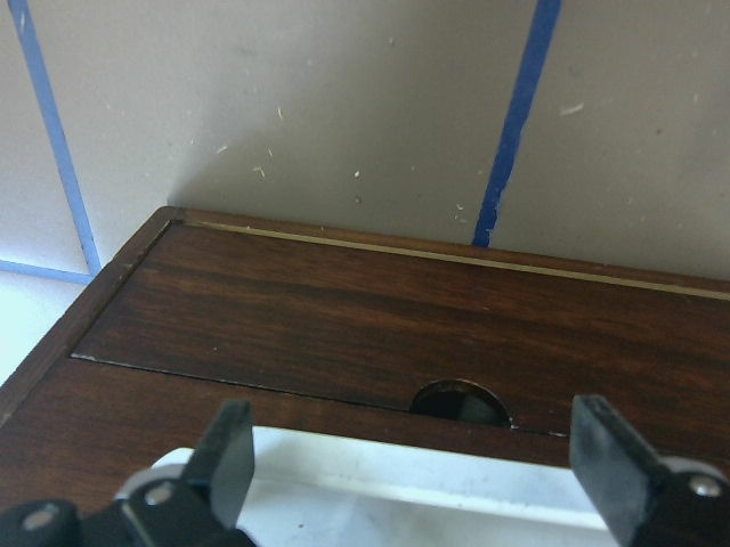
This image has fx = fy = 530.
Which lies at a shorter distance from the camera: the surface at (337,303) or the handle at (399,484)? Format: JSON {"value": "handle at (399,484)"}
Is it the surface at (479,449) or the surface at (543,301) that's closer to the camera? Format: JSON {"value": "surface at (479,449)"}
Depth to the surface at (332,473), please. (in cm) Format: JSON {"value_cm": 18.1}
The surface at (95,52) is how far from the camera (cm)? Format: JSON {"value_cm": 25.8}
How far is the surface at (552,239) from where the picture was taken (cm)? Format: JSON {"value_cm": 28.5}
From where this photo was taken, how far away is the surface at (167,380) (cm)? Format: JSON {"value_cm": 21.3}
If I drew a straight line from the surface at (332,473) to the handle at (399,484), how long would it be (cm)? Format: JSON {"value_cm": 2.3}
